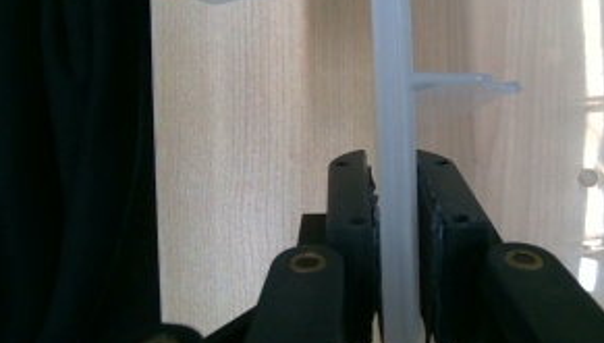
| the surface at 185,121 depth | 17.1 cm |
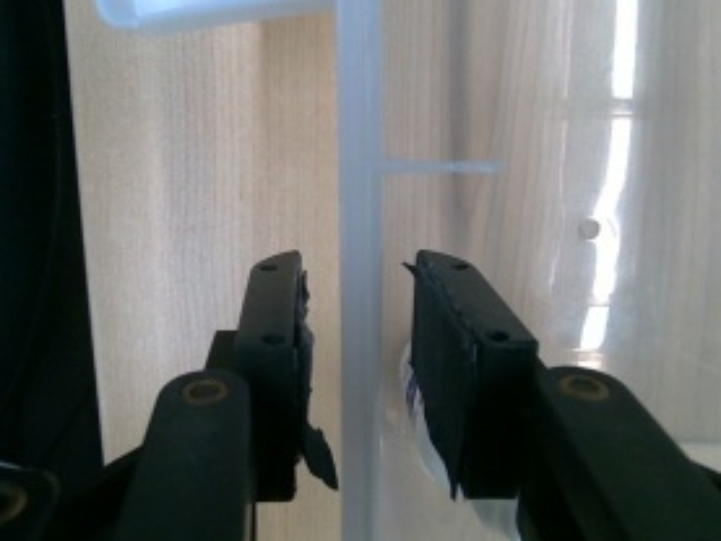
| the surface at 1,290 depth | 18.4 cm |
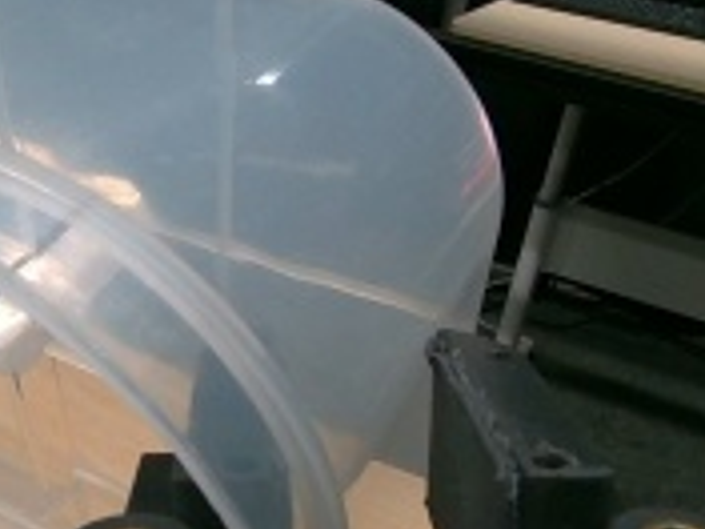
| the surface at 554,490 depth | 7.3 cm |
